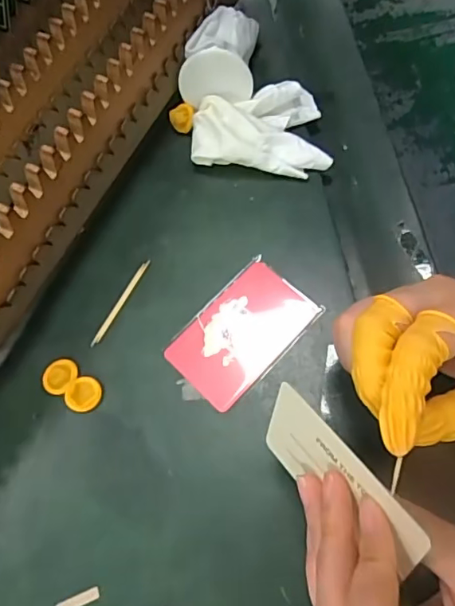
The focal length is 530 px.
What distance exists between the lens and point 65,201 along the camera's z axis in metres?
0.33

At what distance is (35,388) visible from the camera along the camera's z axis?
33.8 cm

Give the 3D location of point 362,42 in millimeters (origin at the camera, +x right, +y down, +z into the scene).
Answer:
(363, -699, 1359)

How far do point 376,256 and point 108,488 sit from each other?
8.63 inches

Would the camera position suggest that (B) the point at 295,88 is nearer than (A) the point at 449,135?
Yes

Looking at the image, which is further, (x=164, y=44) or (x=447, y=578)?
(x=164, y=44)

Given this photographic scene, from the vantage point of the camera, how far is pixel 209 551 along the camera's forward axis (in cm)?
29.9

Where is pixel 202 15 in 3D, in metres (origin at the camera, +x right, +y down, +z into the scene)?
(-0.018, -0.208, 0.373)

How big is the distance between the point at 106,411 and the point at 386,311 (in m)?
0.18

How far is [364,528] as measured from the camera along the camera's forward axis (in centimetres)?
21.4

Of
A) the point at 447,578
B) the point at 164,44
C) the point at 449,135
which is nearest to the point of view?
the point at 447,578

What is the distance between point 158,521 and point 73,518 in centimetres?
4.8

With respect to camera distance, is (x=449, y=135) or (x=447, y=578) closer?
(x=447, y=578)

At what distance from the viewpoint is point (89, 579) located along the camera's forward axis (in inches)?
11.88

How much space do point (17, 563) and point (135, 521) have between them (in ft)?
0.21

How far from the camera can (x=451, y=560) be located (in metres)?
0.21

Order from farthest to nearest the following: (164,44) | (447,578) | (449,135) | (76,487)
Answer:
(449,135) > (164,44) > (76,487) > (447,578)

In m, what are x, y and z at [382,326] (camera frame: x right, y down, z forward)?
(0.066, 0.010, 0.226)

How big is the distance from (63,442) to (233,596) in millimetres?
127

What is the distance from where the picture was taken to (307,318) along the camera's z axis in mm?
333

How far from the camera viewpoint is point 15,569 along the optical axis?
308 millimetres

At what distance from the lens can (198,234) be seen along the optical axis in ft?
1.20

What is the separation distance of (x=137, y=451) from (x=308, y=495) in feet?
0.39
